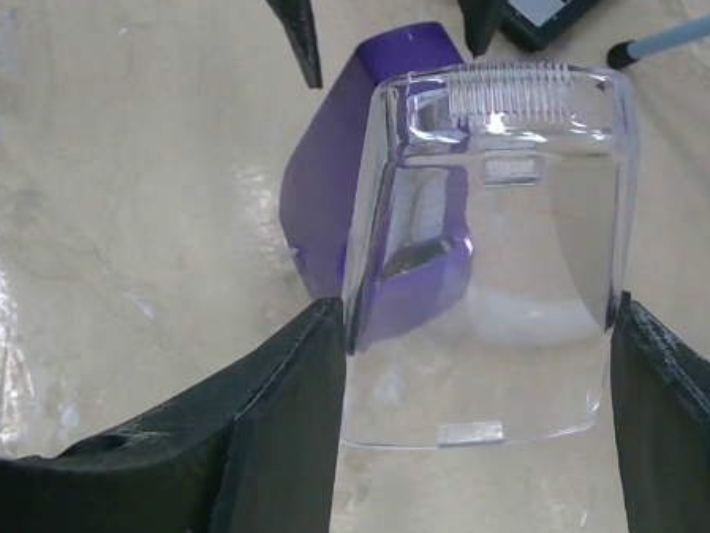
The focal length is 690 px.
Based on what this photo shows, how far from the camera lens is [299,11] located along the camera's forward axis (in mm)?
220

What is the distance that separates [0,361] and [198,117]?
0.595 feet

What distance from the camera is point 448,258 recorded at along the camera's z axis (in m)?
0.128

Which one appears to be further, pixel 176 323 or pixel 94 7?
pixel 94 7

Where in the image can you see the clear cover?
(500, 241)

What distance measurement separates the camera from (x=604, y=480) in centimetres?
40.3

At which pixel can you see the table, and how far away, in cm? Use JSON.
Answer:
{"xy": [41, 241], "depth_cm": 43.5}

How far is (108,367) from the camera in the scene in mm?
412

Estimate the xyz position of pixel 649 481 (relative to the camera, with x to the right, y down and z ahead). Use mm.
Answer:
(46, 34, 103)

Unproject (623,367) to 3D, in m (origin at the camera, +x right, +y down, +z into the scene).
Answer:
(0.050, 0.019, 0.123)

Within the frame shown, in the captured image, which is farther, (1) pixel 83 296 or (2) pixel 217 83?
(2) pixel 217 83

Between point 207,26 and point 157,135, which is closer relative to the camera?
point 157,135

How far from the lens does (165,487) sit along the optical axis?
6.5 centimetres

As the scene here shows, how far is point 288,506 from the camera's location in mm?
100

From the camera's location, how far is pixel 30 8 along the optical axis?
1.607 feet

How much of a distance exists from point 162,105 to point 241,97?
50 millimetres

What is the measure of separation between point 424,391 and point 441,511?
273 millimetres

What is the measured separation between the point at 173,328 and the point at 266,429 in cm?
34.4

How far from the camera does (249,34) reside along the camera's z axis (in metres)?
0.497

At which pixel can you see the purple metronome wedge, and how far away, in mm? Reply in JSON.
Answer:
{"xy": [331, 160], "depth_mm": 316}
